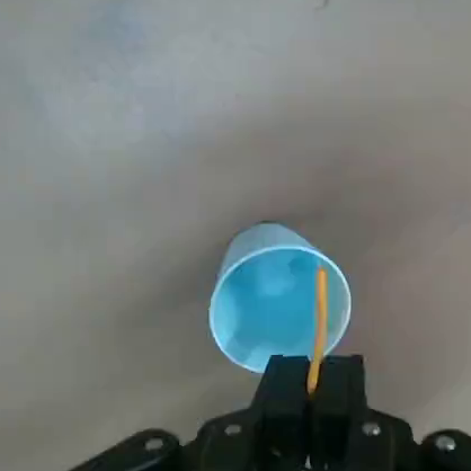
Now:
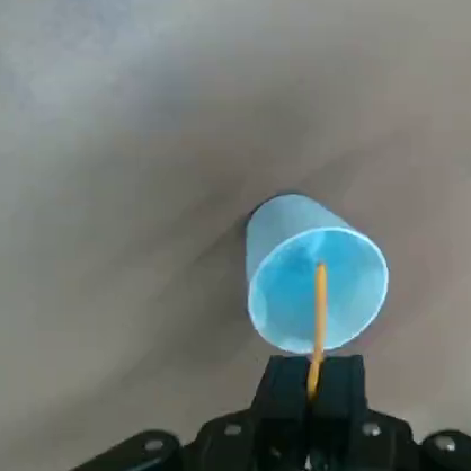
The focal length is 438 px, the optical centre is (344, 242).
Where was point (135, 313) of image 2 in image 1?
[110, 319]
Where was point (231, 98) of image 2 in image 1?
[227, 129]
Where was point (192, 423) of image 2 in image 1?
hidden
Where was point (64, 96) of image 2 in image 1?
[76, 110]
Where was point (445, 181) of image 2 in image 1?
[427, 231]
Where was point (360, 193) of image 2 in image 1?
[341, 231]
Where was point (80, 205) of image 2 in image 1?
[74, 209]
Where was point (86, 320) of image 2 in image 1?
[61, 319]
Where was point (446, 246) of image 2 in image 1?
[425, 295]
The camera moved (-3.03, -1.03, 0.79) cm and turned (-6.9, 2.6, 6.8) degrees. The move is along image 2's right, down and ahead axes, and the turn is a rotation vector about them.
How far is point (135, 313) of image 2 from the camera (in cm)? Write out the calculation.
Same point in image 1: (110, 319)
Lens distortion: small
With the camera's turn undone = (110, 319) rotated by (6.9, -2.6, -6.8) degrees = (96, 295)
Shift in x = 96 − 135 = -39 px
Pixels from centre = 96 − 344 = -248 px
Depth = (focal length × move right − pixels from centre × move ahead) ÷ shift = (438 × (-3.03) − (-248) × 0.79) ÷ (-39) = (-1327.14 − (-195.92)) ÷ (-39) = -1131.22 ÷ (-39) = 29.0 cm
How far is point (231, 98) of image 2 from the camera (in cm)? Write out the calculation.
Same point in image 1: (227, 129)
Lens distortion: small
With the camera's turn undone = (227, 129) rotated by (6.9, -2.6, -6.8) degrees = (184, 86)
Shift in x = 184 − 231 = -47 px
Pixels from centre = 184 − 344 = -160 px
Depth = (focal length × move right − pixels from centre × move ahead) ÷ shift = (438 × (-3.03) − (-160) × 0.79) ÷ (-47) = (-1327.14 − (-126.4)) ÷ (-47) = -1200.74 ÷ (-47) = 25.5 cm
